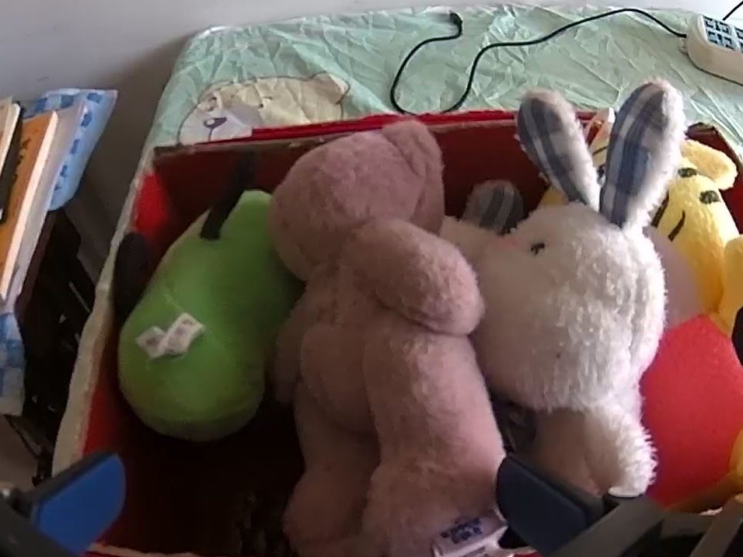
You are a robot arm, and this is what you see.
Between the white rabbit at (566, 341) and the red cardboard box at (182, 488), the object deeper in the scene is the red cardboard box.
A gripper closing on the green plush at (221, 274) needs an opening of about 5.2cm.
The straight-line distance between the green plush at (221, 274) and the white rabbit at (566, 341) is 12.5cm.
Along the camera's viewing axis, the green plush at (221, 274) is 21.5cm out.
